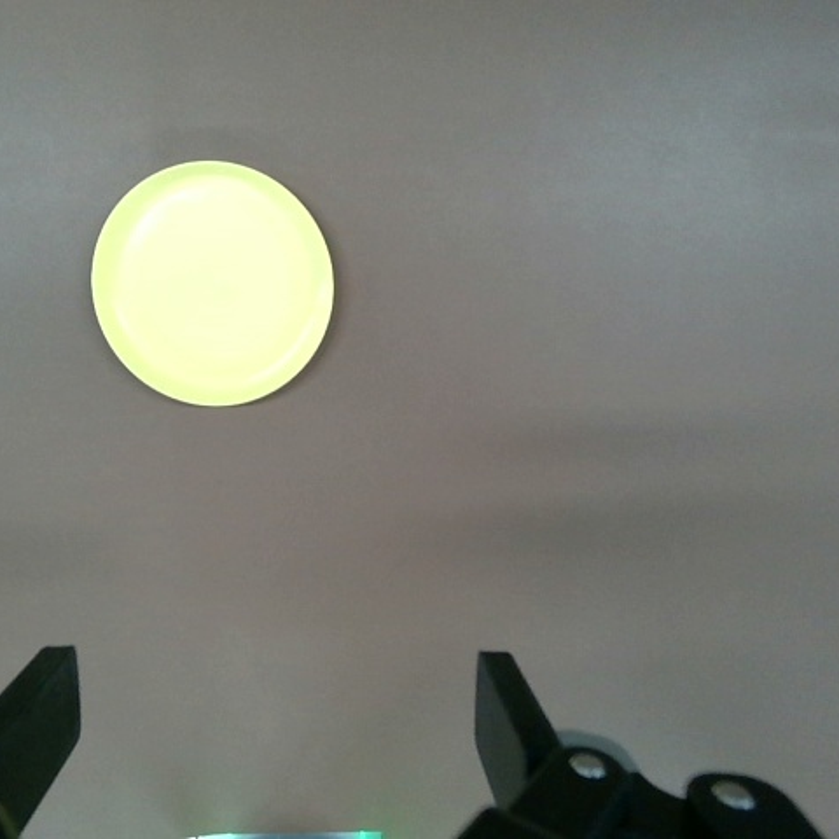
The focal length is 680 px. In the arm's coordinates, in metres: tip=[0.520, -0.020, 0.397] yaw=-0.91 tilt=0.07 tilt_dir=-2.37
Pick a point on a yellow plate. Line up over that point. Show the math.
Yellow plate: pixel (214, 284)
Going straight down, the gripper lands at: (307, 403)
Gap right in the picture ≈ -0.071 m
Gap up in the picture ≈ 0.097 m
Picture right, in the arm's axes = (cos(yaw), sin(yaw)) = (cos(-0.91), sin(-0.91)) = (0.614, -0.790)
Picture up, in the arm's axes = (-sin(yaw), cos(yaw)) = (0.790, 0.614)
Move = gap right · picture right + gap up · picture up = -0.071 · (0.614, -0.790) + 0.097 · (0.790, 0.614) = (0.033, 0.116) m
Goal = tip + move = (0.520, -0.020) + (0.033, 0.116) = (0.553, 0.096) m
Distance to move = √(0.033² + 0.116²) = 0.121 m
Lined up before moving (within 0.02 m)? 0.121 ≥ 0.02, so no
